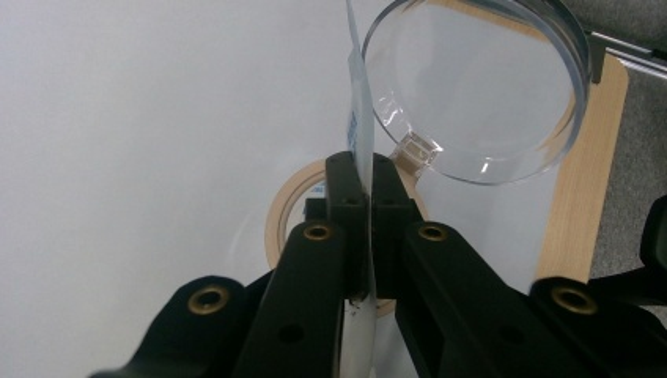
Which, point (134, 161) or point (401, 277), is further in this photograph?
point (134, 161)

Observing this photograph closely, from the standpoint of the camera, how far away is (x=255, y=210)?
0.26m

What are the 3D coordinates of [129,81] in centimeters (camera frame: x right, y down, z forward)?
(-16.9, -8.9, 28.1)

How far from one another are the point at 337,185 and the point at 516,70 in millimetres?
272

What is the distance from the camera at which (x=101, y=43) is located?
0.949ft

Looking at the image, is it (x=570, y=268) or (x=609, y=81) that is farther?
(x=609, y=81)

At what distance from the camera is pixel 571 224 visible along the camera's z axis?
0.909 ft

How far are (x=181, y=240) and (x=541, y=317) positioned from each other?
242 millimetres

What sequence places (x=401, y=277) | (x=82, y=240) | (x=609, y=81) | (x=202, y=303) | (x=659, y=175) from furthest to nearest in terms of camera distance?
1. (x=659, y=175)
2. (x=609, y=81)
3. (x=82, y=240)
4. (x=401, y=277)
5. (x=202, y=303)

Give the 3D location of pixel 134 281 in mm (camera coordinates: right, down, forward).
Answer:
(-142, 66, 242)

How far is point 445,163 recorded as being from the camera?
0.15 metres

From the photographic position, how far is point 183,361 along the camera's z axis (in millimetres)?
49

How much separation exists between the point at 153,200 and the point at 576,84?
0.865 feet

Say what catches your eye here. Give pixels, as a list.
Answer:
- clear cup (480,93)

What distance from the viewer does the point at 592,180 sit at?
290 mm

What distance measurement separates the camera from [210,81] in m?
0.28

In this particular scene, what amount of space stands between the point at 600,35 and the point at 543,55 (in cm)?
101.8

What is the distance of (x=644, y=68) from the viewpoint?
1012mm
